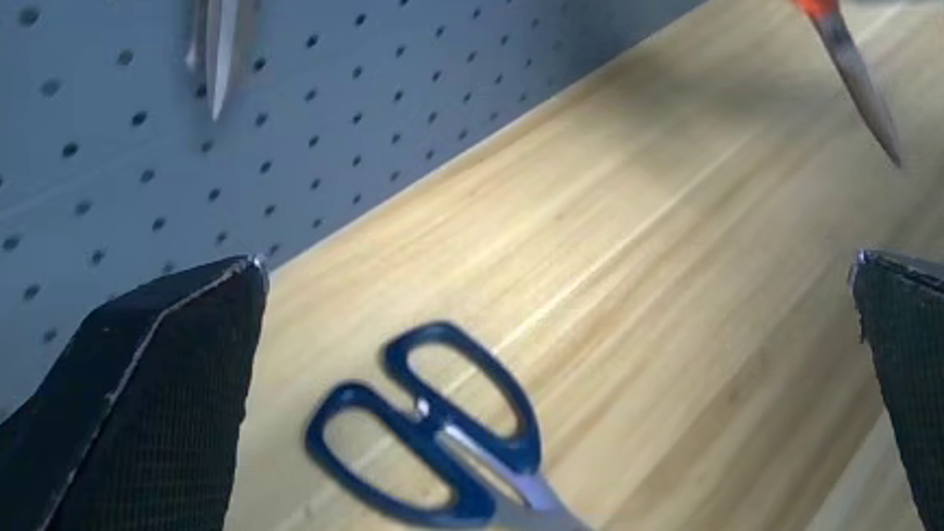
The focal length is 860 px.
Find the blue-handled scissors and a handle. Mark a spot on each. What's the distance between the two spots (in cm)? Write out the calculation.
Blue-handled scissors: at (442, 431), depth ≈ 31.8 cm
Handle: at (470, 510), depth ≈ 29.6 cm
Difference across the image ≈ 2.4 cm
Depth difference = 31.8 - 29.6 = 2.2 cm
Distance = sqrt(difference across the image^2 + depth difference^2) = sqrt(2.4^2 + 2.2^2) = 3.3 cm
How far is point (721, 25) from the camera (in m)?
0.55
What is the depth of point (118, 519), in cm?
6.6
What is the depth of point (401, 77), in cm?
36.6
